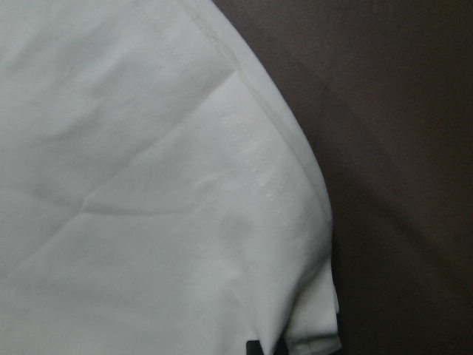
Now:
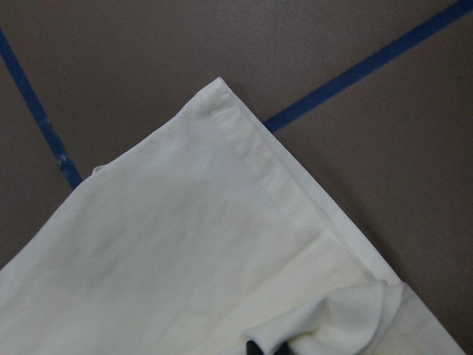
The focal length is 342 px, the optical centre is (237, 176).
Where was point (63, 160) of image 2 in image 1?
out of view
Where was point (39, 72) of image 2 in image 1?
out of view
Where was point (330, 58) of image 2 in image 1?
out of view
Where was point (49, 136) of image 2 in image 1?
out of view
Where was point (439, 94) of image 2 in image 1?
out of view
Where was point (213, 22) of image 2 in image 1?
out of view
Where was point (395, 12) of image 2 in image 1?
out of view
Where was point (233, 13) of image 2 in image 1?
out of view
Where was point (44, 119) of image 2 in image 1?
out of view
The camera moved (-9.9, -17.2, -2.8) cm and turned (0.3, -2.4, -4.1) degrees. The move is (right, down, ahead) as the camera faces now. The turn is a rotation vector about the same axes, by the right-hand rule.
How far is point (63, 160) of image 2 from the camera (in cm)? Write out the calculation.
Match in image 1: out of view, so can't triangulate
Estimated depth ≈ 25.2 cm
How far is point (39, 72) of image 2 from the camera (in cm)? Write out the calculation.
Match in image 1: out of view, so can't triangulate
Estimated depth ≈ 26.0 cm
